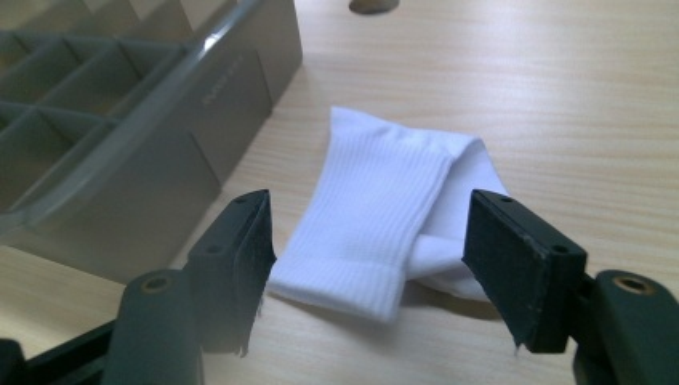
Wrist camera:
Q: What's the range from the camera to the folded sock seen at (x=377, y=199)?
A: ~180 millimeters
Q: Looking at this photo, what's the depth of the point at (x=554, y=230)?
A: ~76 millimeters
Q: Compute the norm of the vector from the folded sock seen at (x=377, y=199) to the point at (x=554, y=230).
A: ~108 millimeters
